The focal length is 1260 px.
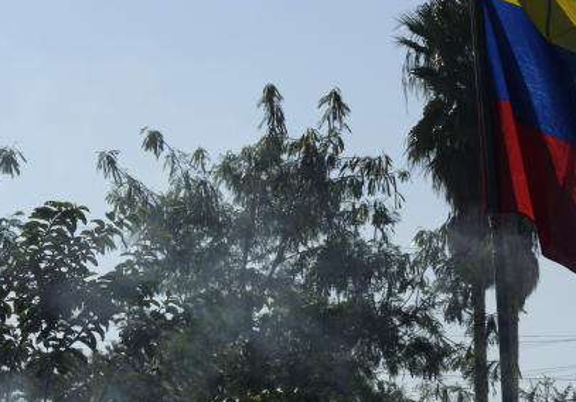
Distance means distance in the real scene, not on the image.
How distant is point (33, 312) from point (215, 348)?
1918 millimetres

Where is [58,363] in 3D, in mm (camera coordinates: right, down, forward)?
(-1769, 1252, 9731)

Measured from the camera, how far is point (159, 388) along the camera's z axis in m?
10.5

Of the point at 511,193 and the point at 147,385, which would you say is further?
the point at 147,385

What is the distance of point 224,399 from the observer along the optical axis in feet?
36.4

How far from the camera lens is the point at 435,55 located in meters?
24.5

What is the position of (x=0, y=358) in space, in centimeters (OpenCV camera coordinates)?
(-222, 122, 977)

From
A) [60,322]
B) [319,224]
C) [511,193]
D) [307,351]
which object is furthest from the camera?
[319,224]

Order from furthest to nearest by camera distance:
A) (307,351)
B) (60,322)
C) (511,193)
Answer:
(307,351)
(60,322)
(511,193)

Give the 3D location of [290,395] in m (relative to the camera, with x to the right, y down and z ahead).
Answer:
(0.03, 1.96, 12.63)

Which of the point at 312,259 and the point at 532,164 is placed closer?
the point at 532,164

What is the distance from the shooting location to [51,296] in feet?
32.3

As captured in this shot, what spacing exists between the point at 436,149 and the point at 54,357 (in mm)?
15609

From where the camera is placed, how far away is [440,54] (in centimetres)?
2430

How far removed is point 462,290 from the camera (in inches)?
1057

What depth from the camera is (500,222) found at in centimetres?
596

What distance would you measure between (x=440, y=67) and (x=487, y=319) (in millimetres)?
5525

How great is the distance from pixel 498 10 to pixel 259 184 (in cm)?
2150

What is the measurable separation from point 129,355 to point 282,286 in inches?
626

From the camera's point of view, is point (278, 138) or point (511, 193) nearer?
point (511, 193)

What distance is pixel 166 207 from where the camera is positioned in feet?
89.9

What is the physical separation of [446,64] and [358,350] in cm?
628

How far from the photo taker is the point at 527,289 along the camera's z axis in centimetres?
2577
